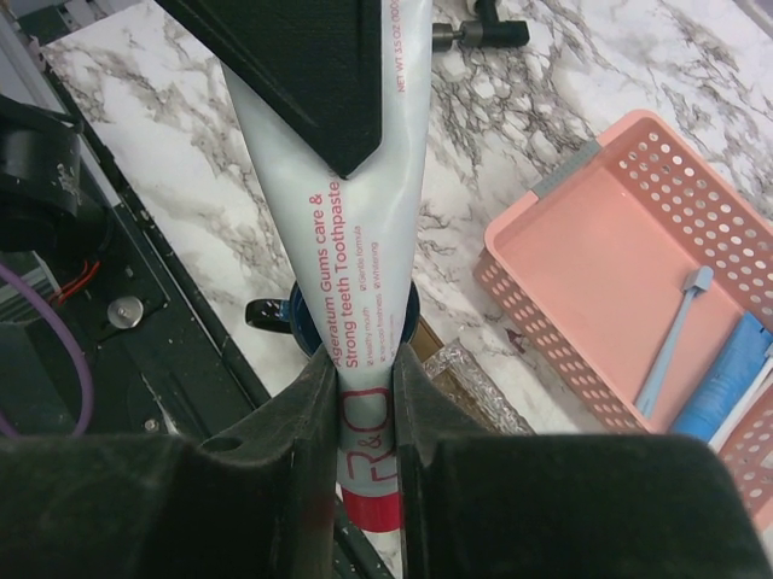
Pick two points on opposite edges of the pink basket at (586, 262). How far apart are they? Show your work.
Physical size ≈ 21.5 cm
Edges: (544, 355), (735, 191)
Apparent size = √((735 − 544)² + (355 − 191)²) = 252 px
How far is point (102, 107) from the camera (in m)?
0.467
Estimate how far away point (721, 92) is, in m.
0.535
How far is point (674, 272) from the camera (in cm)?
46.9
